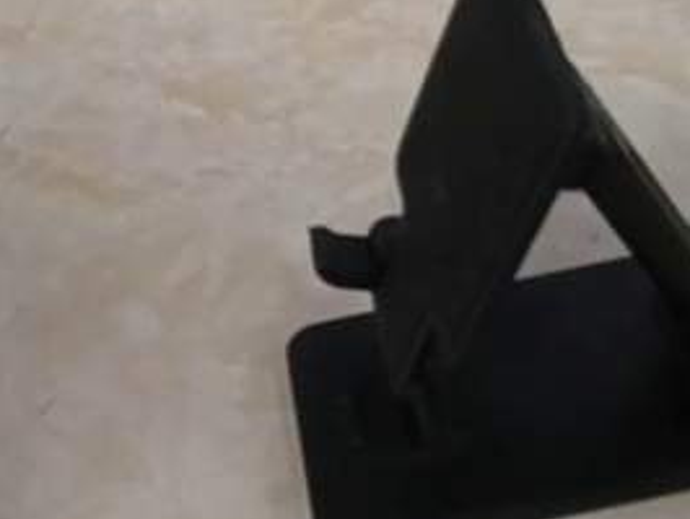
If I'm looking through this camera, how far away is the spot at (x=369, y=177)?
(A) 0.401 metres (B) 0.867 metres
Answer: A
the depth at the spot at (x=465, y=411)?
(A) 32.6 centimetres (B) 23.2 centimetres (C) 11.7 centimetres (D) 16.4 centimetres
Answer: A
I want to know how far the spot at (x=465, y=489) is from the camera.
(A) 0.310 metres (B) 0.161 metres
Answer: A
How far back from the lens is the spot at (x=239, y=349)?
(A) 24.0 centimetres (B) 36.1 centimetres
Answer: B
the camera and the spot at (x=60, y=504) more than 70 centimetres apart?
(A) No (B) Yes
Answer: A
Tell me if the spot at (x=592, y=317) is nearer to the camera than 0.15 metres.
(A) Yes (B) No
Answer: B
